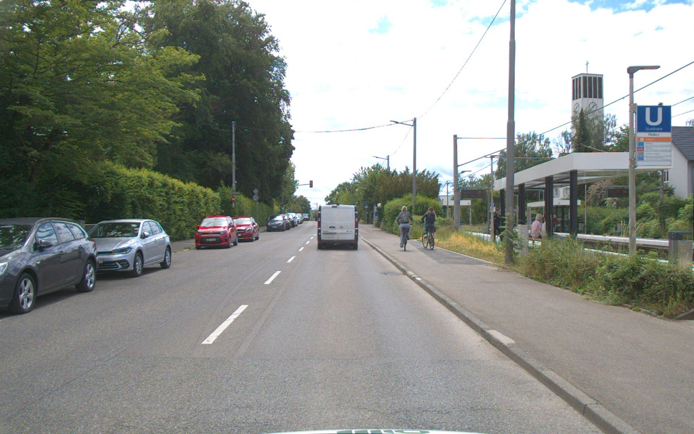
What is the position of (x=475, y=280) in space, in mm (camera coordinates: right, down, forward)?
(2926, 1504, 13867)

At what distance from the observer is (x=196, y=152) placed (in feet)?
208

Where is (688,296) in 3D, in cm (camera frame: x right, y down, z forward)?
(523, 123, 908)

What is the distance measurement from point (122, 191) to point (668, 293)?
20.7m

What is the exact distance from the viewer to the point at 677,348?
6.75 m

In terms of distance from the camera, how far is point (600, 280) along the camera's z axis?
11503 millimetres

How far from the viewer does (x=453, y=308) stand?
387 inches

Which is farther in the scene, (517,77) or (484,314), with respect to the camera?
(517,77)

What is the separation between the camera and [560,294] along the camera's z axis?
11583 mm

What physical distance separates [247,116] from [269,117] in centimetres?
297

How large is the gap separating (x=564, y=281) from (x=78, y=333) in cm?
975

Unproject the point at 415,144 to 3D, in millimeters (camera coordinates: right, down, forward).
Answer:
(5281, -5525, 48781)

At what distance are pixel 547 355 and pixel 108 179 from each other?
18519mm

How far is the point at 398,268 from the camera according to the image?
1766 cm

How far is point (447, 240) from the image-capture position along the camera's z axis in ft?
106

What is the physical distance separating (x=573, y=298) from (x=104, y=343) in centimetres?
803

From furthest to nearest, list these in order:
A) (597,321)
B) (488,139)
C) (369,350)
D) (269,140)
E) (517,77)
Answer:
1. (269,140)
2. (488,139)
3. (517,77)
4. (597,321)
5. (369,350)

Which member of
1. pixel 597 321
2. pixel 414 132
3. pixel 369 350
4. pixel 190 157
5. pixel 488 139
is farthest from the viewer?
pixel 190 157

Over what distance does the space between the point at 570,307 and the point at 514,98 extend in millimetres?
9091

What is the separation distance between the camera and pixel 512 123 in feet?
56.9

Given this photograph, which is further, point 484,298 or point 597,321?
point 484,298

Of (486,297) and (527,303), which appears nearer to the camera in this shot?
(527,303)

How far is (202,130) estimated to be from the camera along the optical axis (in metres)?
62.9
